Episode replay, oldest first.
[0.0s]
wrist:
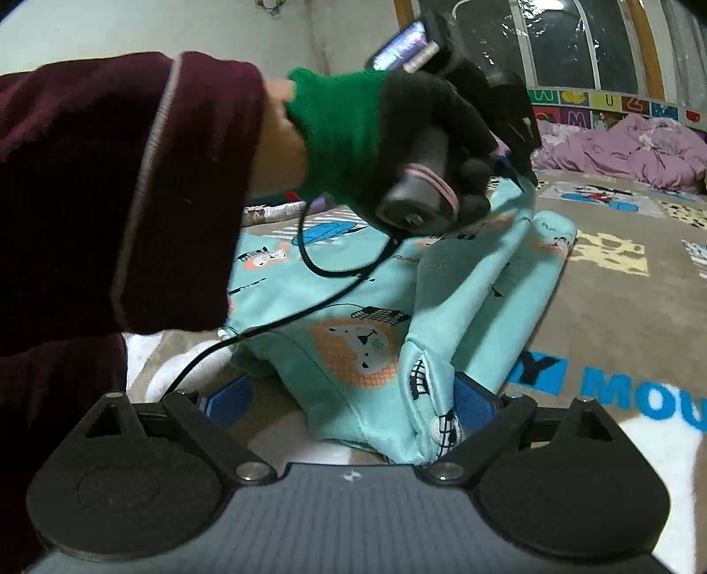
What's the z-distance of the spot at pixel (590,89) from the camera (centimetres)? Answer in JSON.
{"answer_cm": 104.7}

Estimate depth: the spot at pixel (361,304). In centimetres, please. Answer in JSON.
{"answer_cm": 24.7}

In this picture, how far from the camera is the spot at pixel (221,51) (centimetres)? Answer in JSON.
{"answer_cm": 153.1}

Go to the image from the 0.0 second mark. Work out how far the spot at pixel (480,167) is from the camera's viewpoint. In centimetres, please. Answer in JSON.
{"answer_cm": 18.1}

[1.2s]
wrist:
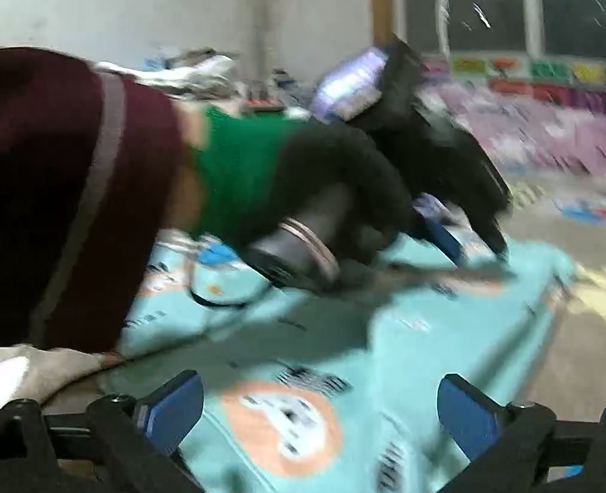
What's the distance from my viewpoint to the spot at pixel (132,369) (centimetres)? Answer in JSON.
{"answer_cm": 25.5}

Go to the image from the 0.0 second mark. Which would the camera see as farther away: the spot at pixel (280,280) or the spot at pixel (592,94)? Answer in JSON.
{"answer": "spot at pixel (592,94)"}

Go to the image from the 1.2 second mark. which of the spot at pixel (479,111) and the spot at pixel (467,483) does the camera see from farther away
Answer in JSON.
{"answer": "spot at pixel (479,111)"}

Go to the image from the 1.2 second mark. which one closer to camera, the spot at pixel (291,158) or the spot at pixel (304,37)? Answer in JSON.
{"answer": "spot at pixel (291,158)"}

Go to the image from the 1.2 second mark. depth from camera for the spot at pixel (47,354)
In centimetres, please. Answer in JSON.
{"answer_cm": 28.1}

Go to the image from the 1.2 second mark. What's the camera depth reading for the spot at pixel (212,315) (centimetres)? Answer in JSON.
{"answer_cm": 32.1}

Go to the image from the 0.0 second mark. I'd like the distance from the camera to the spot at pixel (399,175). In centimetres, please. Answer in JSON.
{"answer_cm": 15.5}

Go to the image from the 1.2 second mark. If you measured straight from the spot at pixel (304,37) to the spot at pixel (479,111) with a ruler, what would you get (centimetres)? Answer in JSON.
{"answer_cm": 115.1}

